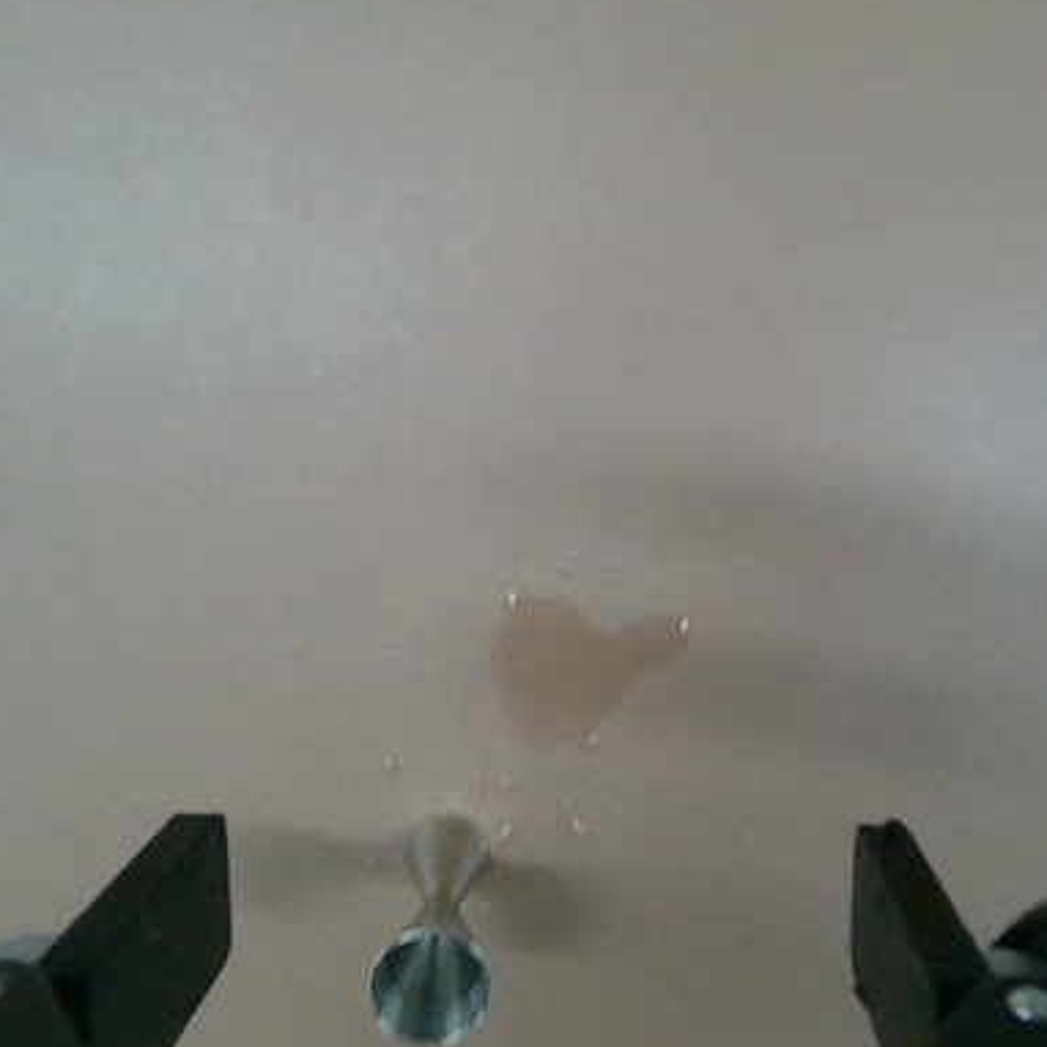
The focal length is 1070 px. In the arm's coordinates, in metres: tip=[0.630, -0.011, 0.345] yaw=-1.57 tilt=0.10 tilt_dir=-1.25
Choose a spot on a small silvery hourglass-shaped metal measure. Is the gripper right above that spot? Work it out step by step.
Small silvery hourglass-shaped metal measure: pixel (431, 977)
Going straight down, the gripper lands at: (520, 563)
Gap right in the image ≈ -0.041 m
Gap up in the image ≈ -0.153 m
Image right, in the arm's axes = (cos(yaw), sin(yaw)) = (cos(-1.57), sin(-1.57)) = (0.001, -1.000)
Image up, in the arm's axes = (-sin(yaw), cos(yaw)) = (1.000, 0.001)
Move = gap right * image right + gap up * image up = -0.041 * (0.001, -1.000) + (-0.153) * (1.000, 0.001) = (-0.153, 0.041) m
Target = tip + move = (0.630, -0.011) + (-0.153, 0.041) = (0.477, 0.030) m
Length of the move = sqrt((-0.153)^2 + 0.041^2) = 0.158 m
Lined up (within 0.02 m)? 0.158 >= 0.02, so no
